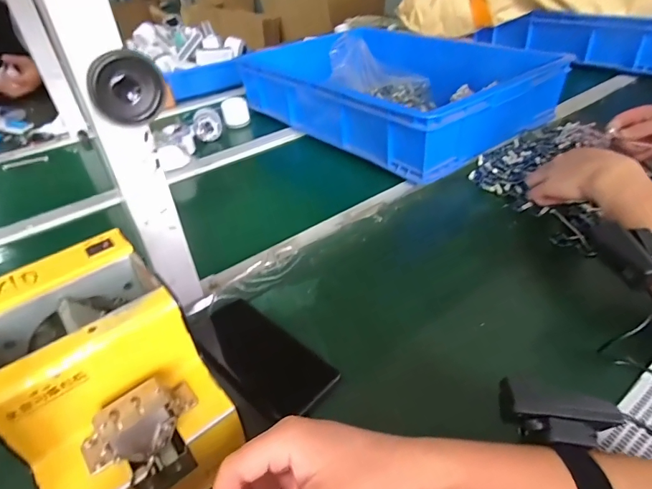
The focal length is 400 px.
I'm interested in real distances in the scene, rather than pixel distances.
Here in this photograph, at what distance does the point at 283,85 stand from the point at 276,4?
1.975 metres

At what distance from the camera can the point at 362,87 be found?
881 mm

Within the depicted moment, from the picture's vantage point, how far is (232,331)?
49.4 centimetres

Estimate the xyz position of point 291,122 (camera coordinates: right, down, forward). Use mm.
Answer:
(-75, -266, 881)

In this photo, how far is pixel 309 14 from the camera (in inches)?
93.03

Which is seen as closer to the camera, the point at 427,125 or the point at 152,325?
the point at 152,325

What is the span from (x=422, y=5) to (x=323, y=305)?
3.386ft

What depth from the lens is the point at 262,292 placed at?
1.602ft

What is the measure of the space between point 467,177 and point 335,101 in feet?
0.887

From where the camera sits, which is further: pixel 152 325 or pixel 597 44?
pixel 597 44

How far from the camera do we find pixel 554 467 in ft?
0.822

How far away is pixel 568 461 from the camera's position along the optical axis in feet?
0.834

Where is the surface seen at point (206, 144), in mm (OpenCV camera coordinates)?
(-260, -219, 883)

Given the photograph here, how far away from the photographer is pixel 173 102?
105.3 cm

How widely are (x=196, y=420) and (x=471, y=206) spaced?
49.0cm

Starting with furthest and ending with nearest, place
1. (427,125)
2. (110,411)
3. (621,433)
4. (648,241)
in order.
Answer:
(427,125) → (648,241) → (621,433) → (110,411)

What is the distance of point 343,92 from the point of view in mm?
711

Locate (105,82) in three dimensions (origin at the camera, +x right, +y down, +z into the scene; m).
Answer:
(-0.161, -0.118, 0.296)

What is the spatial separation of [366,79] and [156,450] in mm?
825

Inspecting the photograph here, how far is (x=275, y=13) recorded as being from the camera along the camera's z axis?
8.173 ft

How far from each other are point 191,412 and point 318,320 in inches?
7.30

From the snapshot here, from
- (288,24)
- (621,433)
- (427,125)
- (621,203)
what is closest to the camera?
(621,433)

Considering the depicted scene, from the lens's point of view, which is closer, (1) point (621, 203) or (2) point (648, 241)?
(2) point (648, 241)
